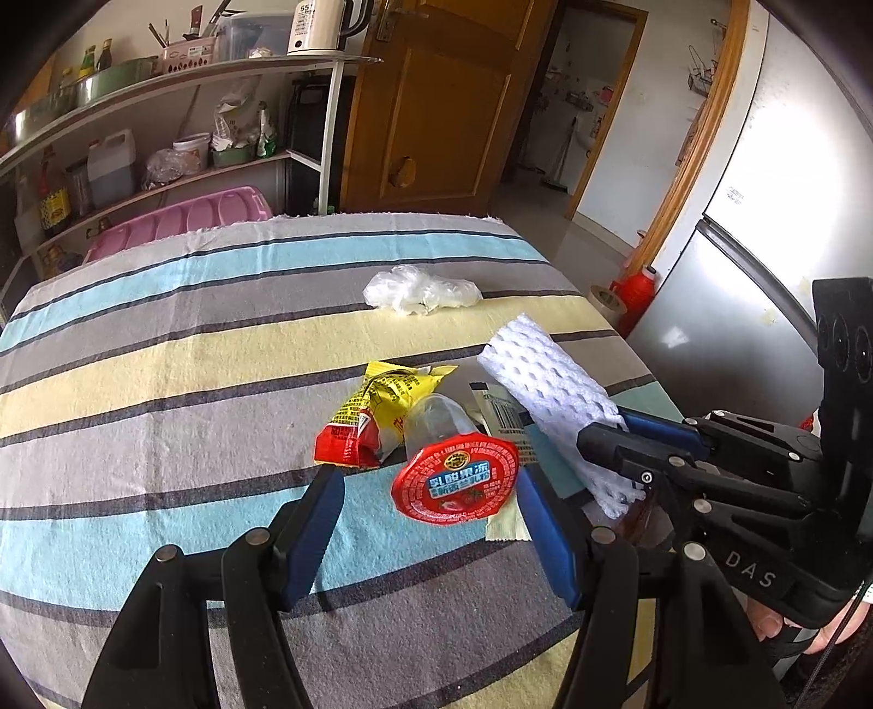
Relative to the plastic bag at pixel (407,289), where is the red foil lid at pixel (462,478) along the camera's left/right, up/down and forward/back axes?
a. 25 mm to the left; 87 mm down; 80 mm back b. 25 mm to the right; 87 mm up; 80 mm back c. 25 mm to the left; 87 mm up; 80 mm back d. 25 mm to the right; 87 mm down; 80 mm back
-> d.
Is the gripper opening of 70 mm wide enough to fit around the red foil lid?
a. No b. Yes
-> b.
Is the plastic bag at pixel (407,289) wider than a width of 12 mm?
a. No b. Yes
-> b.
